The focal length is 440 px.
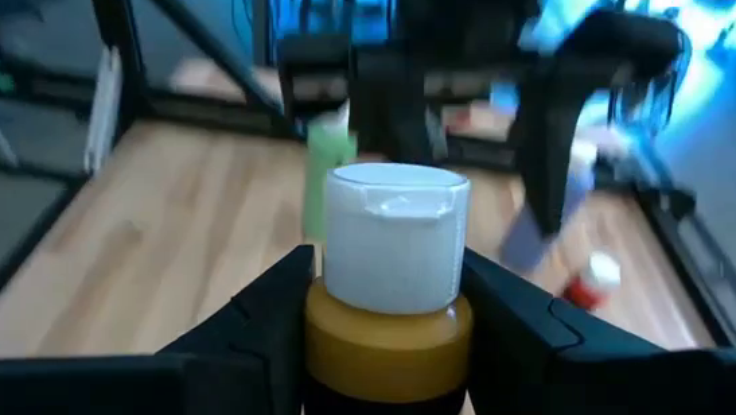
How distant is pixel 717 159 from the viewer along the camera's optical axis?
2.367 m

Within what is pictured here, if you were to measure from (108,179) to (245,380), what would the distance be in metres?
0.562

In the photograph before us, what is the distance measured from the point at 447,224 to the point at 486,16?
156 millimetres

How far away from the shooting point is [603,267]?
0.404 m

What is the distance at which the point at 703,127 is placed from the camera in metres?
2.600

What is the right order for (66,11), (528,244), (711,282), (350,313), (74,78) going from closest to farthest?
(350,313) < (528,244) < (711,282) < (74,78) < (66,11)

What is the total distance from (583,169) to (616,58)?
0.237m

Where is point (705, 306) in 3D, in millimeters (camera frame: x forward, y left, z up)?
(507, -376, -110)

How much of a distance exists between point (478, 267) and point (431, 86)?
0.136 m

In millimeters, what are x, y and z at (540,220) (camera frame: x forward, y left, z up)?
(199, -77, -5)

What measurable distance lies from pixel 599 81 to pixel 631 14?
0.036 meters

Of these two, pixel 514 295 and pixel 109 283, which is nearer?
pixel 514 295

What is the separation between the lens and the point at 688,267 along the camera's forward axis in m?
0.542

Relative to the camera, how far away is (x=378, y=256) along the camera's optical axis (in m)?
0.072

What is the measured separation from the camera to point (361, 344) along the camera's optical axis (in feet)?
0.237

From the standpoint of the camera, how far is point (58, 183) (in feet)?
5.165

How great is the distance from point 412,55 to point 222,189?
401mm

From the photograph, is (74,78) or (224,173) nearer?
(224,173)

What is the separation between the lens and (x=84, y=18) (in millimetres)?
2495

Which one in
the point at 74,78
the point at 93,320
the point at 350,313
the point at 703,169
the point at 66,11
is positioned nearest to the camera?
the point at 350,313

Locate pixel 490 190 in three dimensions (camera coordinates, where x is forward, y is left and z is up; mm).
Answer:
(612, -168, 24)

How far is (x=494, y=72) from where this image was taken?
20.9cm
